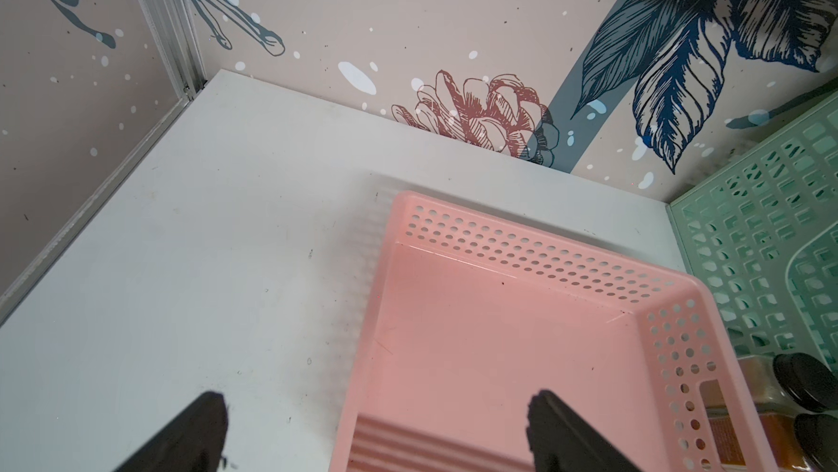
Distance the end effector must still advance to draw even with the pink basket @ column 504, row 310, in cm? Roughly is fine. The pink basket @ column 504, row 310 is 22 cm ahead.
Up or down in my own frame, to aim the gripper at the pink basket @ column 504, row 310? It's down.
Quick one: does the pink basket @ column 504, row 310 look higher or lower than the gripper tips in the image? In the image, the pink basket @ column 504, row 310 appears higher than the gripper tips.
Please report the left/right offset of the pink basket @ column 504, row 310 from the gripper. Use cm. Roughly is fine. Roughly 15 cm to the right.
